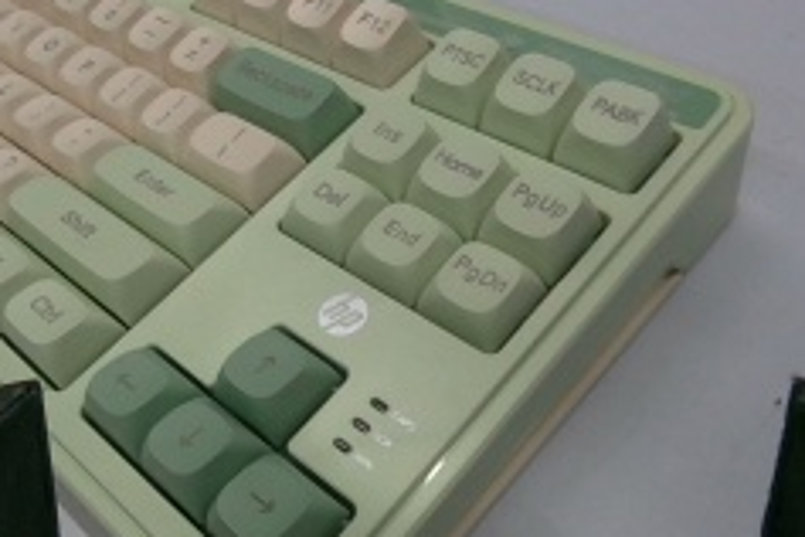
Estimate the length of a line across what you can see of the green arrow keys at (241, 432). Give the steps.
Real size ~ 3.6 cm
Edge pixels: (174, 500), (318, 356)
Apparent size = sqrt((318 - 174)**2 + (500 - 356)**2) = 204 px
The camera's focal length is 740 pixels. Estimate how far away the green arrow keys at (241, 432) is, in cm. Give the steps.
Distance from the camera = focal length * real size / apparent size = 740 * 3.6 / 204 = 13.1 cm
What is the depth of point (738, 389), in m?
0.15
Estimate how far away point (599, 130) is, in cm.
14.5
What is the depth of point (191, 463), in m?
0.13
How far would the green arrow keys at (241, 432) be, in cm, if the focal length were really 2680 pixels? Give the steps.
Distance from the camera = focal length * real size / apparent size = 2680 * 3.6 / 204 = 47.3 cm
